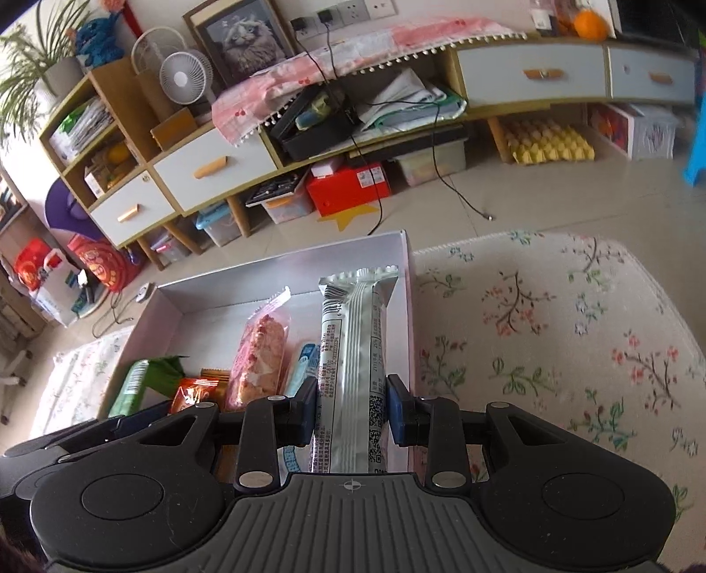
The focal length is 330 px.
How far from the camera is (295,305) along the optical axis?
0.27m

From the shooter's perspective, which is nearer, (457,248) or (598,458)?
(598,458)

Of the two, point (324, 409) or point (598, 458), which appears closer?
point (598, 458)

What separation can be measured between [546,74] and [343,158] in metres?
0.64

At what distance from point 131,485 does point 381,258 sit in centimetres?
21.6

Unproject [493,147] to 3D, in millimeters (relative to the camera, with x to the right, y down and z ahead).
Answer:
(463, -518, 930)

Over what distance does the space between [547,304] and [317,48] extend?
2.950 feet

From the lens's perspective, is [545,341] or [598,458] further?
[545,341]

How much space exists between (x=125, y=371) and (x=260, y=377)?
0.15 meters

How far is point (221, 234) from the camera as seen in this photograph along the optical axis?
1.08 meters

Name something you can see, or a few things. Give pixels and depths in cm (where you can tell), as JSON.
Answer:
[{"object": "pink snack bar", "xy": [260, 352], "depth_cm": 20.4}, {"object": "thin blue-and-clear packet", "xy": [305, 366]}, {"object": "floral cloth", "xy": [551, 334], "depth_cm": 18.2}, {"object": "orange jam biscuit packet", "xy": [193, 392], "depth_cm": 20.5}, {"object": "long silver bar", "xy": [353, 352], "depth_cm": 13.2}, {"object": "green packet", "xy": [132, 388], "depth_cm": 20.5}]

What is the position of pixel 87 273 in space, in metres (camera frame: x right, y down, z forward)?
(-1.357, -0.156, 1.270)

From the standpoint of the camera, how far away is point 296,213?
101.3cm

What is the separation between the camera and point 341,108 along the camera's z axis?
2.518 ft

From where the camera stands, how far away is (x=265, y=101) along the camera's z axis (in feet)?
2.31

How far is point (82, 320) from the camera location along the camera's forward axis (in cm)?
128.6

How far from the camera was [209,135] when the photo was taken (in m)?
0.76

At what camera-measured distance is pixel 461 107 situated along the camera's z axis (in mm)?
686
